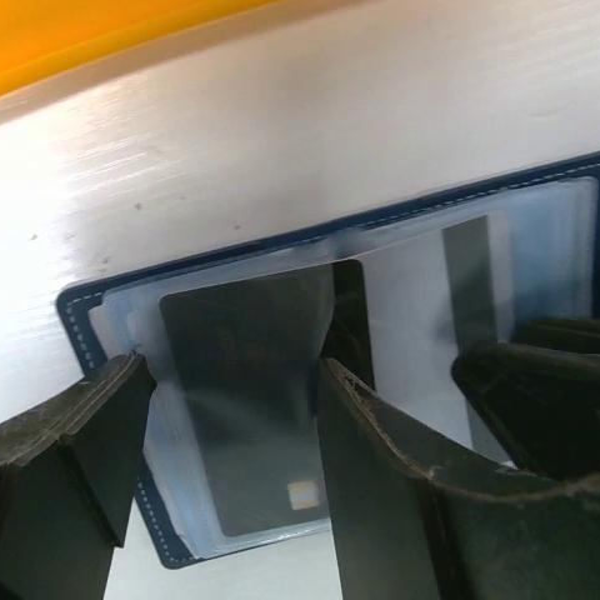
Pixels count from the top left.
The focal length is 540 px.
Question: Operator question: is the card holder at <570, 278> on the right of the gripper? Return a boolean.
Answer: true

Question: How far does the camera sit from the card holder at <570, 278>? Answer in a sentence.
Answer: Its depth is about 159 millimeters.

